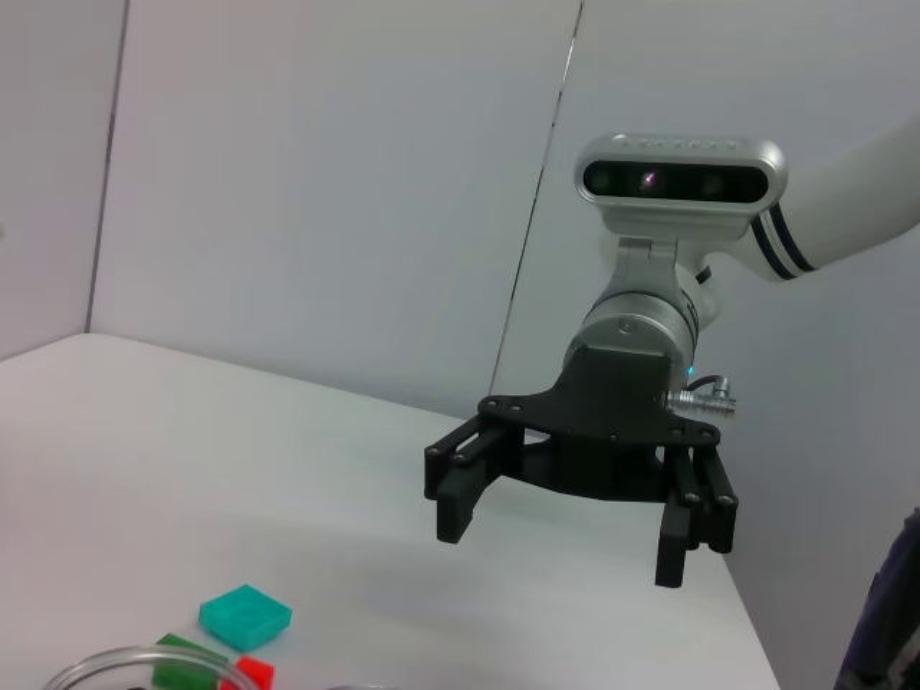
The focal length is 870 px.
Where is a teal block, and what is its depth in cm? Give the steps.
Position in the image: (245, 617)
Edge pixels: (213, 599), (275, 637)
Size in pixels = sqrt((275 - 213)^2 + (637 - 599)^2) = 73 px
Actual size: about 3.6 cm
Depth = focal length * actual size / size in pixels = 870 * 3.6 / 73 = 42.9 cm
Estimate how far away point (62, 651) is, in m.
0.39
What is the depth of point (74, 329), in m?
0.83
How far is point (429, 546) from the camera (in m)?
0.56
